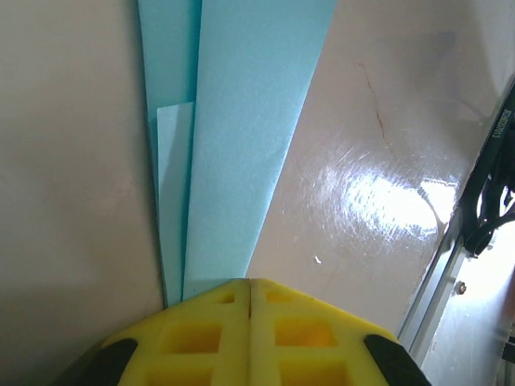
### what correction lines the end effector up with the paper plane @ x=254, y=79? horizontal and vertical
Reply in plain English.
0.1 cm to the right and 5.2 cm up, roughly.

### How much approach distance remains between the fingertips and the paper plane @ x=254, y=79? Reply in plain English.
Around 1.6 cm forward.

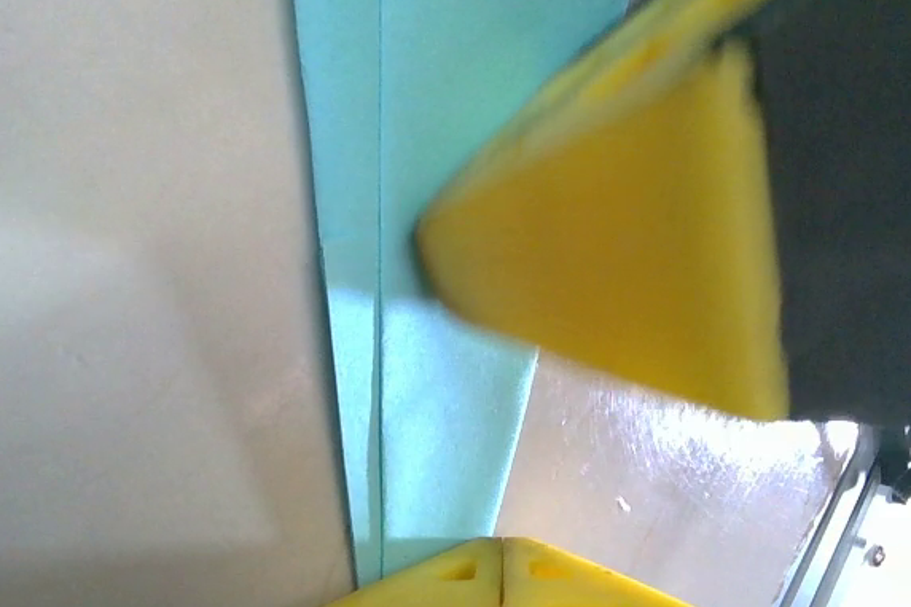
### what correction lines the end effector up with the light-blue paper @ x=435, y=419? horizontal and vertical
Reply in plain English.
0.9 cm to the left and 2.6 cm up, roughly.

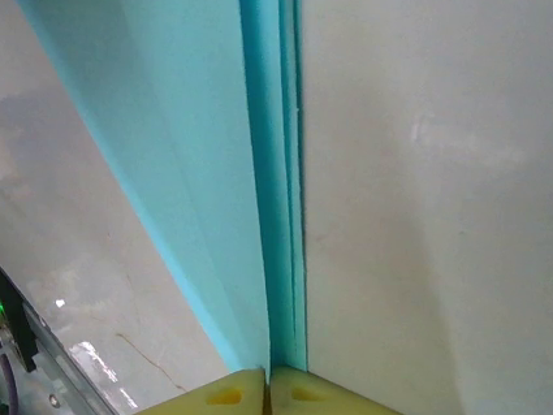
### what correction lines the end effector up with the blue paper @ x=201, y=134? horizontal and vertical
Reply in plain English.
1.1 cm to the left and 4.7 cm up, roughly.

